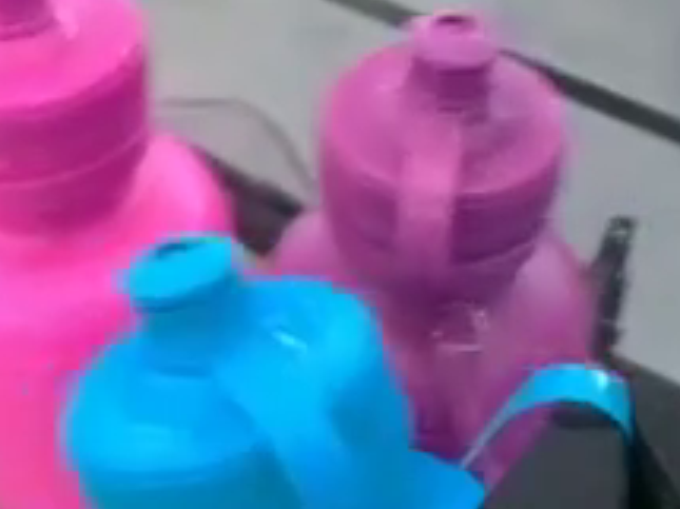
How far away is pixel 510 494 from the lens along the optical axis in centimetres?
7.7

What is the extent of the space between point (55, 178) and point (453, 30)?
82 mm

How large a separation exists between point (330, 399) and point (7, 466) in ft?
0.36

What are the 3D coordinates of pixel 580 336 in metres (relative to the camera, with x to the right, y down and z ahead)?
(0.053, 0.018, 0.219)

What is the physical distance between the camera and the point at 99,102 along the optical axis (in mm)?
203

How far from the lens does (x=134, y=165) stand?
221mm

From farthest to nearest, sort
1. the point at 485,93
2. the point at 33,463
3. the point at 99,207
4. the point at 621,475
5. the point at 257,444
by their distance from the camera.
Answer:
the point at 33,463, the point at 99,207, the point at 485,93, the point at 257,444, the point at 621,475

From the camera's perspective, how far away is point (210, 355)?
0.17 metres

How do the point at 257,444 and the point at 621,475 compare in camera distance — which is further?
the point at 257,444

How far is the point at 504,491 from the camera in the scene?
77mm

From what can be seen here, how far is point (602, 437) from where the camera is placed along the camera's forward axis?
3.42 inches

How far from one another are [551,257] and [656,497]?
0.433 feet

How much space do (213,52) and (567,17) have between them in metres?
0.69

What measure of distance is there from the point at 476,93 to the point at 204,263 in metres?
0.06

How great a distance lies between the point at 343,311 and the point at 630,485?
0.10 meters

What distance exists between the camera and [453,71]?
0.18m

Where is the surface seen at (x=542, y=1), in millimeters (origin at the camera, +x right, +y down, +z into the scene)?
(414, -516, 2058)

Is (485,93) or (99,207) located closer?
(485,93)

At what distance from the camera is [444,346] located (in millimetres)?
200

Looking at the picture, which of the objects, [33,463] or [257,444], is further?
[33,463]

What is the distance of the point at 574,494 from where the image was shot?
7.6 cm

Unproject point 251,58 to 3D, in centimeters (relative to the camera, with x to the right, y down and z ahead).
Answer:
(-14.9, -35.2, 190.4)

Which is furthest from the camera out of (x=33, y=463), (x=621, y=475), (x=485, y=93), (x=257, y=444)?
(x=33, y=463)
